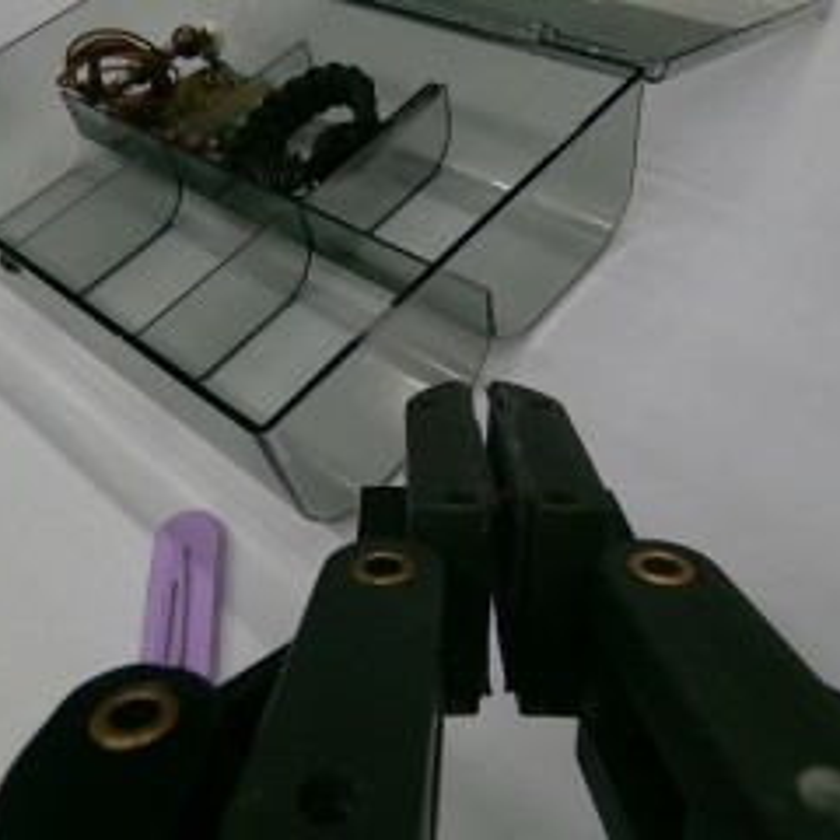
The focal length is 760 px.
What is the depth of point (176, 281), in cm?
22.2
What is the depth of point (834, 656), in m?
0.136
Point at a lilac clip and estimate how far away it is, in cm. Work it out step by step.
Pixel: (183, 614)
Opposite edges: (148, 591), (218, 595)
Span in the image = √((218 − 148)² + (595 − 591)²) = 70 px
Actual span ≈ 1.5 cm
Distance from the camera = focal length × actual span / span in the image = 760 × 1.5 / 70 = 16.3 cm
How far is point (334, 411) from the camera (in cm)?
14.0
